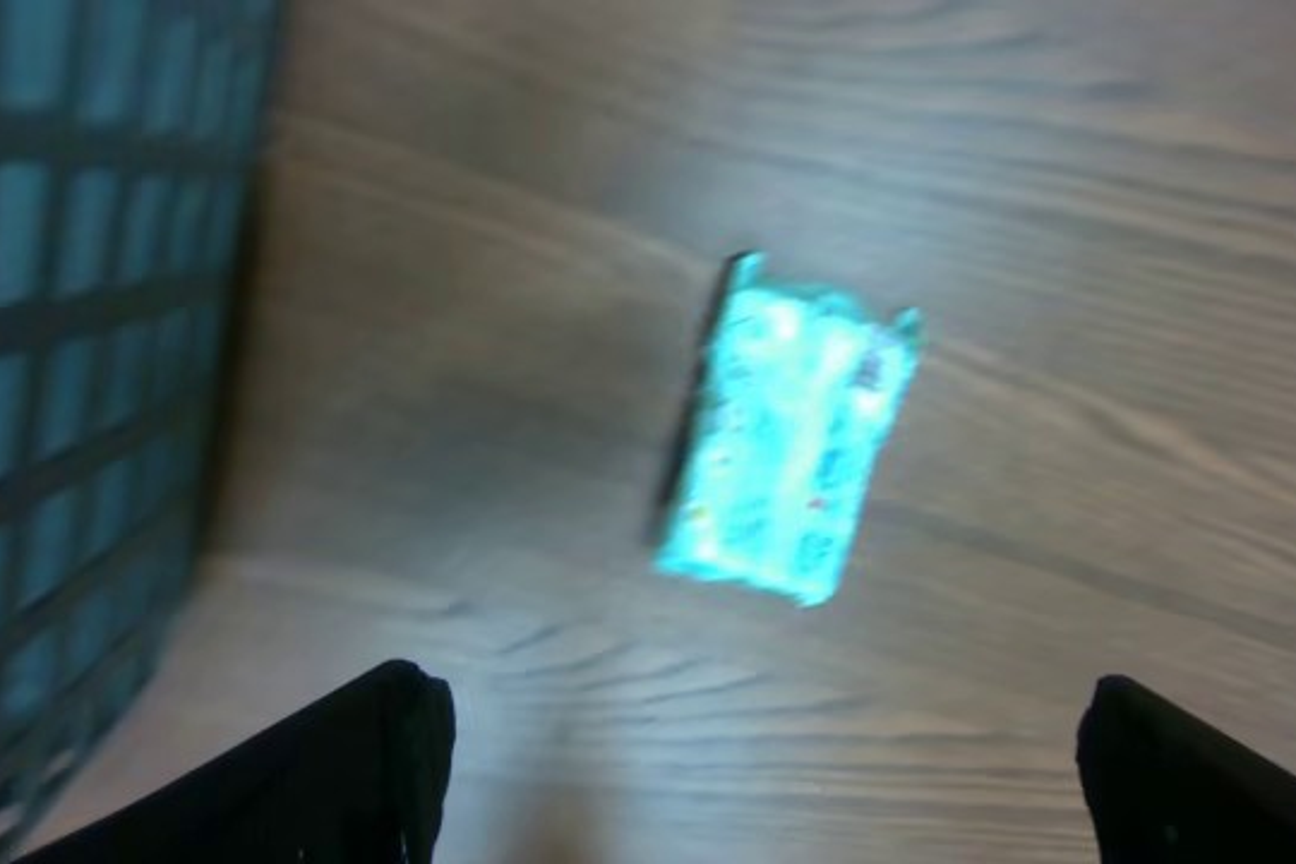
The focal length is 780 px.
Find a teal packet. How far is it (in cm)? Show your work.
Location: (807, 363)
Edge pixels: (734, 580), (832, 288)
Apparent span = √((832 - 734)² + (580 - 288)²) = 308 px
Physical span ≈ 11.7 cm
Depth = focal length · physical span / apparent span = 780 · 11.7 / 308 = 29.6 cm
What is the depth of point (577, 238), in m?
0.291
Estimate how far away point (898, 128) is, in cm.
29.7
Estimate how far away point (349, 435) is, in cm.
29.7
